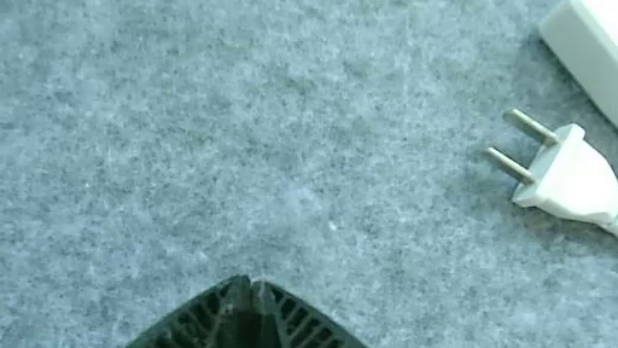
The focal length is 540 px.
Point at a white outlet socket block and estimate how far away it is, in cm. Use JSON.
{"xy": [616, 40], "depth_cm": 13.8}
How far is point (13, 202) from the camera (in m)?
0.146
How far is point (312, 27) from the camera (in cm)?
15.8
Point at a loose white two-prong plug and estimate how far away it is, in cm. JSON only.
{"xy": [567, 181], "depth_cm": 14.0}
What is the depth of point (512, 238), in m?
0.149
